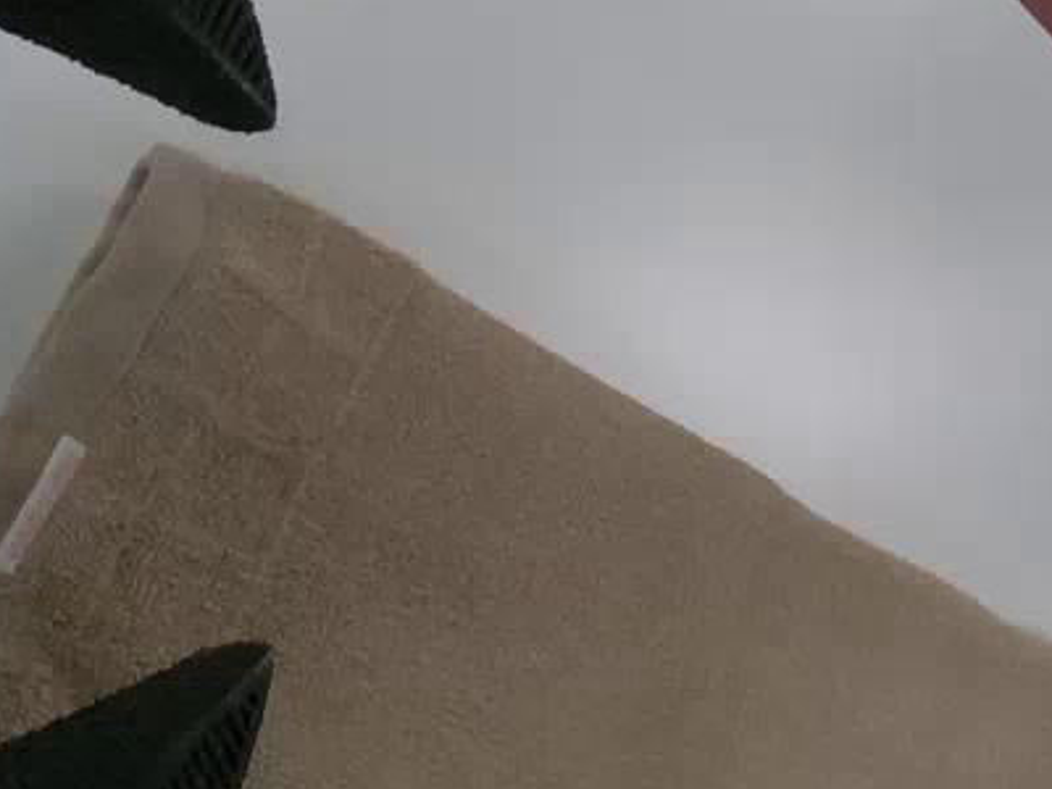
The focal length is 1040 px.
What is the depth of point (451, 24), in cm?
34.4
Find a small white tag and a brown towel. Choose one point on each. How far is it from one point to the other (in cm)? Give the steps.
Small white tag: at (67, 458), depth ≈ 21.1 cm
Brown towel: at (621, 735), depth ≈ 28.8 cm
Difference in the image plane ≈ 13.8 cm
Depth difference = 28.8 − 21.1 = 7.7 cm
Distance = √(difference in the image plane² + depth difference²) = √(13.8² + 7.7²) = 15.8 cm
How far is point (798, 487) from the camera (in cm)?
38.7
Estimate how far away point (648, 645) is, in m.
0.303
